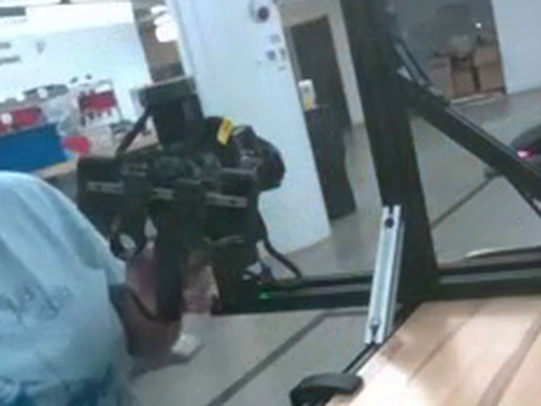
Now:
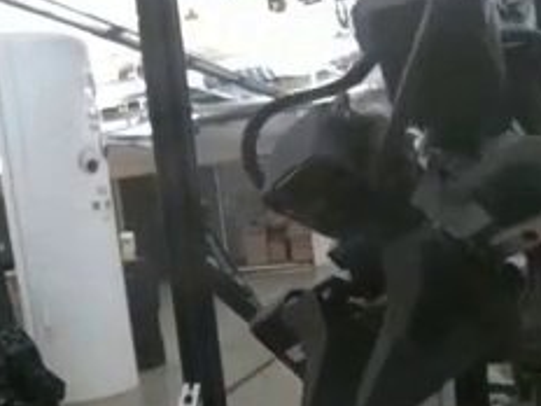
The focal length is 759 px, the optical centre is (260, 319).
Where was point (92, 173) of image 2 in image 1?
[263, 22]
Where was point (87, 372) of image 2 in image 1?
[280, 222]
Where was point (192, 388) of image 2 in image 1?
[392, 211]
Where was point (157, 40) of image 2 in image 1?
out of view
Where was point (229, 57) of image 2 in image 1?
out of view
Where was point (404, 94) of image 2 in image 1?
out of view
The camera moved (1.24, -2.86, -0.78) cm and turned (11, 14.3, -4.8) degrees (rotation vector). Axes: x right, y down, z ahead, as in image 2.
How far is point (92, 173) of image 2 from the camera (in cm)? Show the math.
In image 1: (263, 22)
Lens distortion: small
Without the rotation = (263, 22) rotated by (-11, -14.3, 4.8) degrees = (93, 169)
Parallax in y = 169 - 173 = -4 px, too small to triangulate
Depth ≈ 449.5 cm
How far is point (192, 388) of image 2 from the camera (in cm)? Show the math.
In image 1: (392, 211)
Lens distortion: small
Without the rotation = (392, 211) rotated by (-11, -14.3, 4.8) degrees = (203, 362)
Parallax in y = 362 - 388 = -26 px
Pixels from centre = 362 - 319 = 43 px
Depth = (focal length · move down - pixels from centre · move ahead) / parallax = (759 · (-2.86) - 43 · (-0.78)) / (-26) = (-2170.74 - (-33.54)) / (-26) = -2137.2 / (-26) = 82.2 cm
